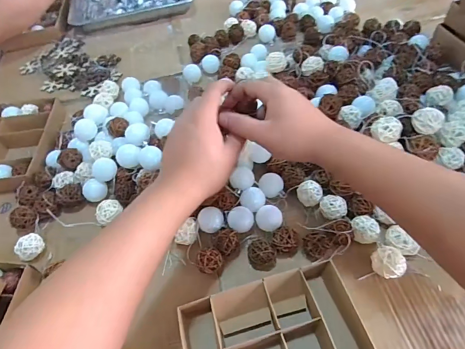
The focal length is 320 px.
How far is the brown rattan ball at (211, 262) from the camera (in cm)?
45.4
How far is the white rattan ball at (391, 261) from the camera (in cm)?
43.5
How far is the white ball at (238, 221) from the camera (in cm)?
49.0
